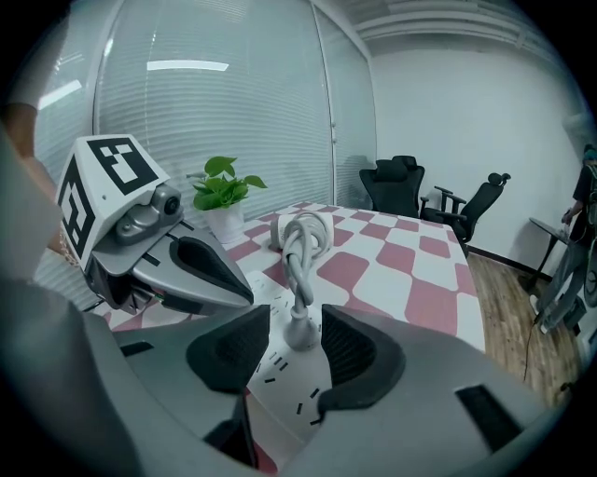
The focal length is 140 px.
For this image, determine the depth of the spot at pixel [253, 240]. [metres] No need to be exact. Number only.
0.35
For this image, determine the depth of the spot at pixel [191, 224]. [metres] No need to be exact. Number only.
0.14
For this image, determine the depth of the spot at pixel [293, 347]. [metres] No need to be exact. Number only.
0.10
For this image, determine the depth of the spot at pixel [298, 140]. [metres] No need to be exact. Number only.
0.63
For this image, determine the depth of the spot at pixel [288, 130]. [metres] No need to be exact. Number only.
0.57
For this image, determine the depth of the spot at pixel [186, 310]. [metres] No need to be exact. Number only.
0.09
